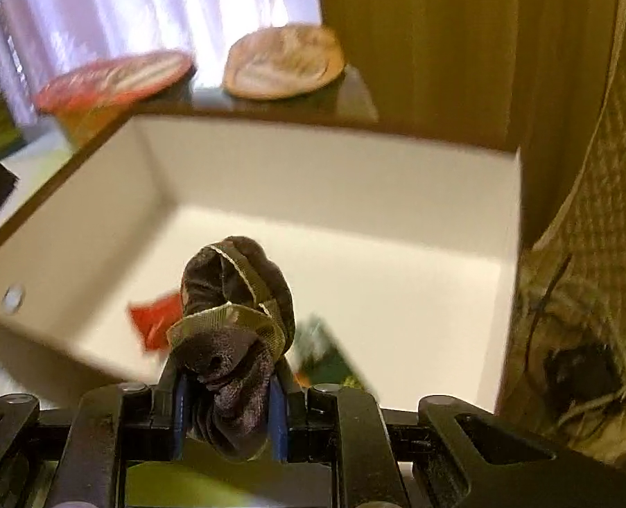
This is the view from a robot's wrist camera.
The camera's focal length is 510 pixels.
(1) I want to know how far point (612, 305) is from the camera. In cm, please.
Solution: Close to 72.2 centimeters.
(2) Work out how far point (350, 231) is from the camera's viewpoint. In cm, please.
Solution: Close to 44.5 centimeters.
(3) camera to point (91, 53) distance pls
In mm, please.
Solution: 1385 millimeters, roughly.
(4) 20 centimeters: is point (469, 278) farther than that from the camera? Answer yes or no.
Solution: yes
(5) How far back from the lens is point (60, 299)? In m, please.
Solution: Looks like 0.389 meters.
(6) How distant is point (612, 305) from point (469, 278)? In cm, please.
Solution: Just about 48.2 centimeters.
